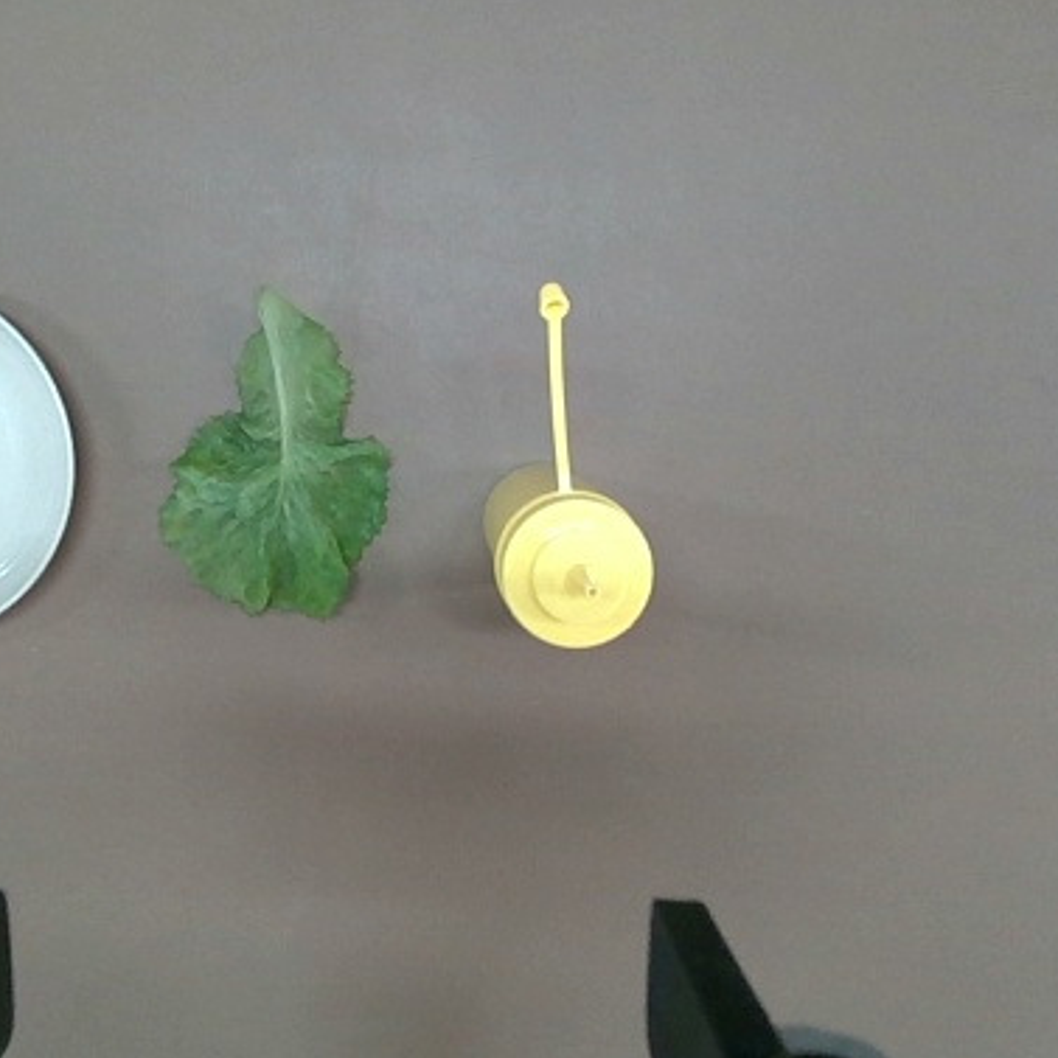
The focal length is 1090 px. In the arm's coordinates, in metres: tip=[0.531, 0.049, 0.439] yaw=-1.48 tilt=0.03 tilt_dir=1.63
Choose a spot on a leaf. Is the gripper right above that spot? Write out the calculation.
Leaf: at (276, 506)
Spot straight below the gripper: (409, 547)
Gap right in the picture: about -0.072 m
Gap up in the picture: about 0.026 m
Picture right, in the arm's axes = (cos(yaw), sin(yaw)) = (cos(-1.48), sin(-1.48)) = (0.091, -0.996)
Picture up, in the arm's axes = (-sin(yaw), cos(yaw)) = (0.996, 0.091)
Move = gap right * picture right + gap up * picture up = -0.072 * (0.091, -0.996) + 0.026 * (0.996, 0.091) = (0.019, 0.074) m
Goal = tip + move = (0.531, 0.049) + (0.019, 0.074) = (0.550, 0.123) m
Distance to move = sqrt(0.019^2 + 0.074^2) = 0.076 m
Lined up (within 0.02 m)? 0.076 >= 0.02, so no
